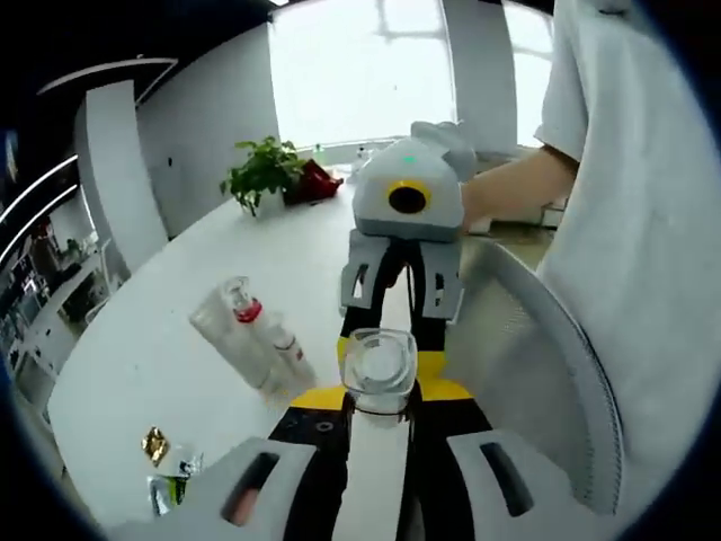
Prompt: Need the closer of pixel (491, 264) and pixel (180, 139) to the camera. Format: JSON
Response: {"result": "pixel (491, 264)"}

Prompt: Is pixel (231, 163) farther from the camera than pixel (445, 287)? Format: JSON
Response: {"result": true}

Prompt: Can you tell how far pixel (316, 284) is from the camera, in centimeters? Format: JSON
Response: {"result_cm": 53.3}

Prompt: For this image, determine the depth of pixel (382, 374). [centimeters] Format: JSON
Response: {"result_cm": 8.2}

Prompt: Tell me the distance between the camera and pixel (242, 308). [centimeters] Format: JSON
Response: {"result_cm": 27.7}

